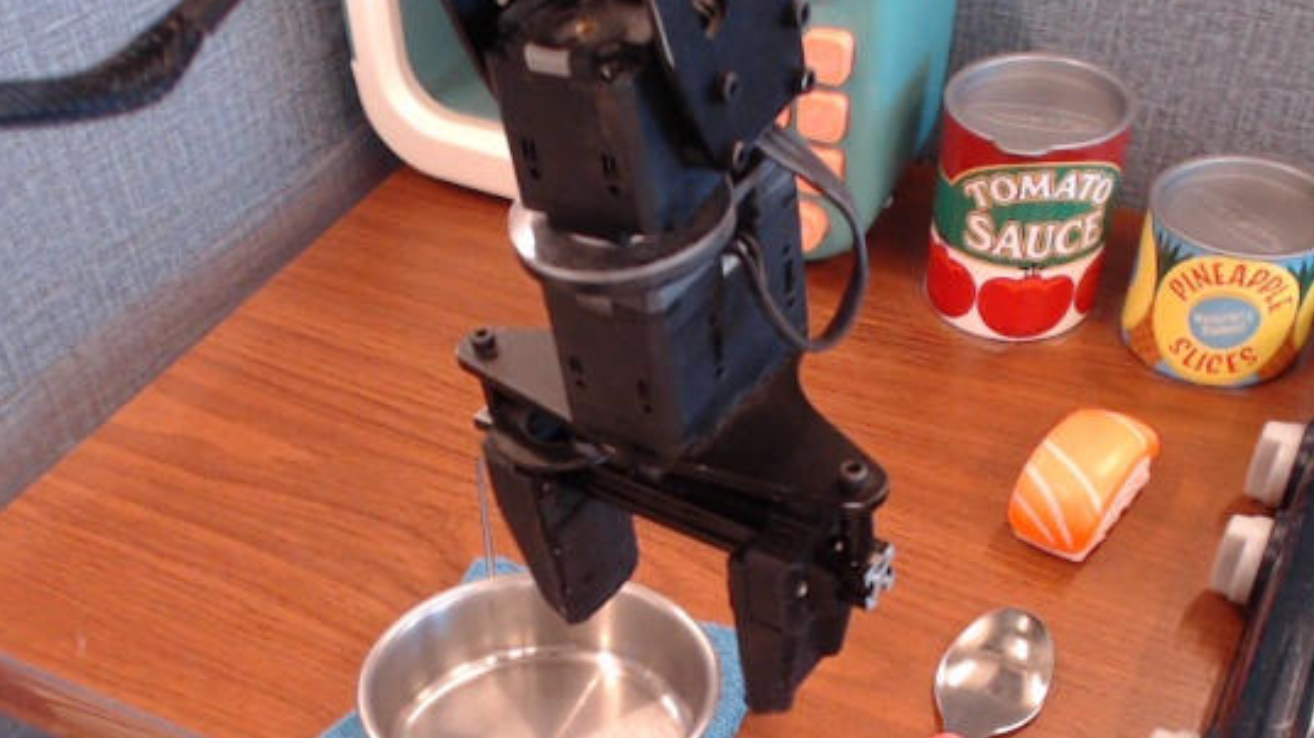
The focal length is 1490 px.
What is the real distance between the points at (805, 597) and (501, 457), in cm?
7.4
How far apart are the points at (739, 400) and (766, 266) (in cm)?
2.7
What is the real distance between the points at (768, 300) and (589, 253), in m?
0.05
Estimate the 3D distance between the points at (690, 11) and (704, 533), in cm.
10.8
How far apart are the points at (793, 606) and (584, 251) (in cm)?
7.8
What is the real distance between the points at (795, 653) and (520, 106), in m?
0.12
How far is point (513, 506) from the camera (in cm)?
32.3
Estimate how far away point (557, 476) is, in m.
0.32
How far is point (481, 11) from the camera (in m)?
0.25
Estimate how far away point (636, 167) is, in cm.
24.1
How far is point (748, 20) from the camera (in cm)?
24.0
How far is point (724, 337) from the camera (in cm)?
27.9
